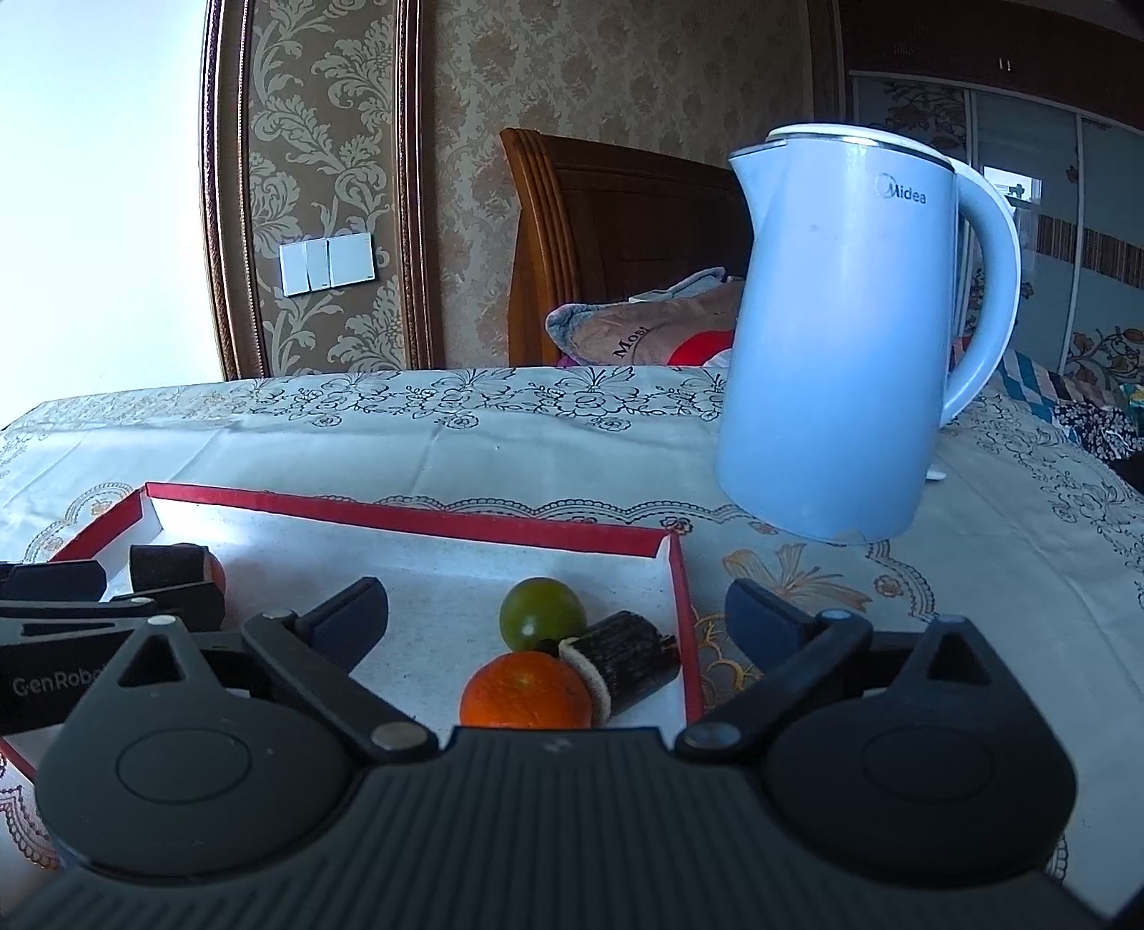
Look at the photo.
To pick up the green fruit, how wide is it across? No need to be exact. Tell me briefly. About 0.03 metres across.
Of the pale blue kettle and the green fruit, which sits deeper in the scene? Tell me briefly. The pale blue kettle, by depth.
